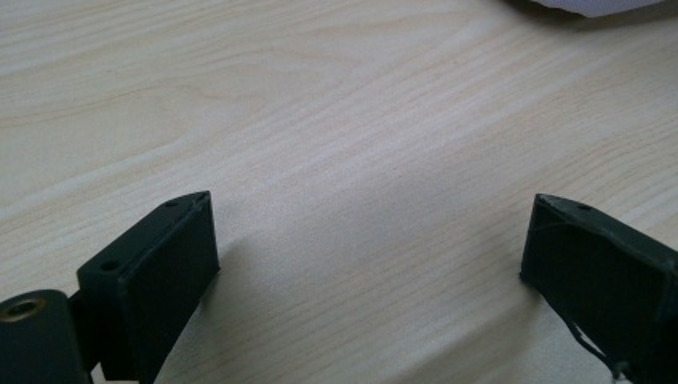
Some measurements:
Where along the depth axis is the spot at x=344, y=207, counting from the camera (inches)?
Answer:
4.3 inches
Please identify which of the spot at x=355, y=263 and the spot at x=112, y=109 is nearest the camera.
Answer:
The spot at x=355, y=263
The spot at x=619, y=24 or the spot at x=445, y=301: which one is farther away from the camera?
Answer:
The spot at x=619, y=24
